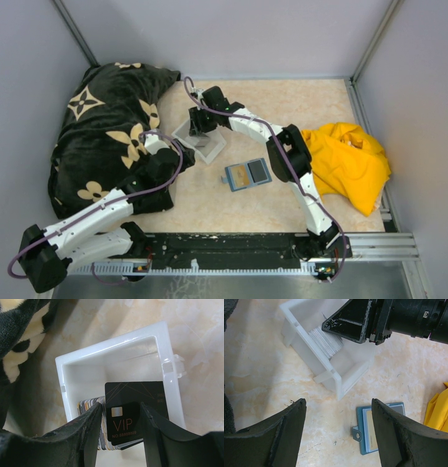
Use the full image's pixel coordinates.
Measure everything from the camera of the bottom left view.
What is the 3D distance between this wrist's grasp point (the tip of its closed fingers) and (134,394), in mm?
16

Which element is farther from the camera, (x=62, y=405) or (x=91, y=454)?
(x=62, y=405)

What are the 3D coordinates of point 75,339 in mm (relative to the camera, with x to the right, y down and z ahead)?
(-58, -71, 254)

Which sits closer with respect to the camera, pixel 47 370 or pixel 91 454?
pixel 91 454

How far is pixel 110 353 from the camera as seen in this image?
0.470ft

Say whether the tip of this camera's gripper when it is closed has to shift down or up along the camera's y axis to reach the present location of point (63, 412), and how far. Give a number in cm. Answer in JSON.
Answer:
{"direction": "down", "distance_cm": 3.2}

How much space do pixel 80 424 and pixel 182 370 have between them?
0.13 metres

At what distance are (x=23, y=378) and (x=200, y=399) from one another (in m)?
0.34

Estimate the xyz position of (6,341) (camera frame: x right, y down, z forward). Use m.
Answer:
(-0.110, -0.044, 0.167)

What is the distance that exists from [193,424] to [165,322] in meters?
0.13

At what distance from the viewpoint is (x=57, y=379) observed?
0.29 m

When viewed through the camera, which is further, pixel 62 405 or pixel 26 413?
pixel 26 413

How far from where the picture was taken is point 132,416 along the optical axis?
0.474 ft

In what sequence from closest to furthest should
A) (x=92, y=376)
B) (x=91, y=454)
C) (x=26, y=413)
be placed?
(x=91, y=454) < (x=92, y=376) < (x=26, y=413)

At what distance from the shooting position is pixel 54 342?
11.03 inches

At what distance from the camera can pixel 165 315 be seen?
0.18m

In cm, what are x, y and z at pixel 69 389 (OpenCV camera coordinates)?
(-4.4, 0.6, 16.3)

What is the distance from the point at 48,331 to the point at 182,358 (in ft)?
0.78

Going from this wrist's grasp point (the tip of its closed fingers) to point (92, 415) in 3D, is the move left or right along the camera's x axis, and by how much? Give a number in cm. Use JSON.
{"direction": "left", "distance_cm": 2.4}

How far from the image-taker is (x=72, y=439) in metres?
0.07

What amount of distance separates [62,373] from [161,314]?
13.5 centimetres

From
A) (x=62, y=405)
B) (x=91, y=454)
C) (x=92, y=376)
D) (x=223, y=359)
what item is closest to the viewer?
(x=91, y=454)

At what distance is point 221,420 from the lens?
0.511ft

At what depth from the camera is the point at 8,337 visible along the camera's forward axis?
16.7 cm

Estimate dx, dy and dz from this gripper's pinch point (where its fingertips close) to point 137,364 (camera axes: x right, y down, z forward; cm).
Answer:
(2.4, -4.7, 5.3)

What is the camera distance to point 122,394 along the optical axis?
5.70 inches

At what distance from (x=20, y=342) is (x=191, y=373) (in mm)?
244
